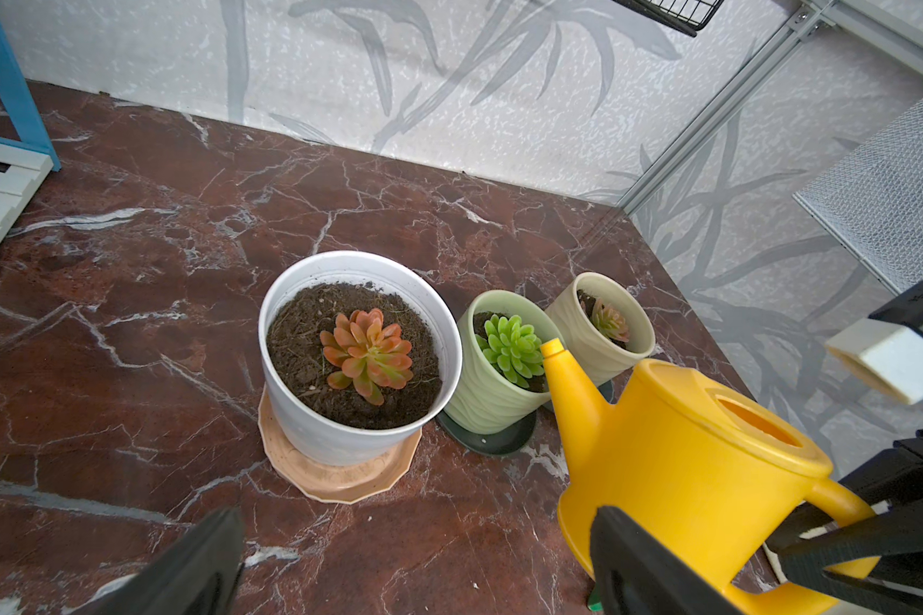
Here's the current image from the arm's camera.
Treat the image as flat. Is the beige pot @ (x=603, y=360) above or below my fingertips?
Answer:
above
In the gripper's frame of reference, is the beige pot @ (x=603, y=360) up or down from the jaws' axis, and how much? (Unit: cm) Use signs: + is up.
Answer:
-10.9
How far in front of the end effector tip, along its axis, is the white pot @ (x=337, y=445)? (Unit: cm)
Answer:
9.5
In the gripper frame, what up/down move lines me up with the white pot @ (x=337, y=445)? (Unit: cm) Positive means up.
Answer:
-6.7
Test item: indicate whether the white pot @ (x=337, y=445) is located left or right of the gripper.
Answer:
left
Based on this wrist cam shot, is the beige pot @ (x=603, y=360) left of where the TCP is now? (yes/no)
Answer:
no
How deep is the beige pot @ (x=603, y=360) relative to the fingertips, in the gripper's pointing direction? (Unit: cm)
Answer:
24.7
